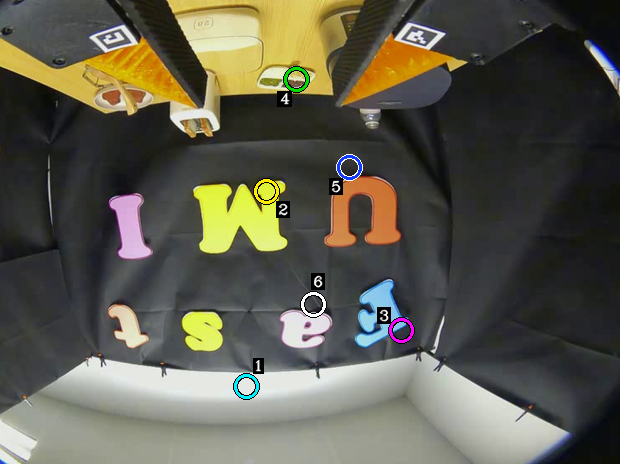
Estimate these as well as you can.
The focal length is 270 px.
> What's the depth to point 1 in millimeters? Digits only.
1269
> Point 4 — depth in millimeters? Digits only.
683
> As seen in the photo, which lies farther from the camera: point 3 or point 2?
point 3
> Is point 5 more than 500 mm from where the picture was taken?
Yes.
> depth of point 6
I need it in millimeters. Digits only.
1088
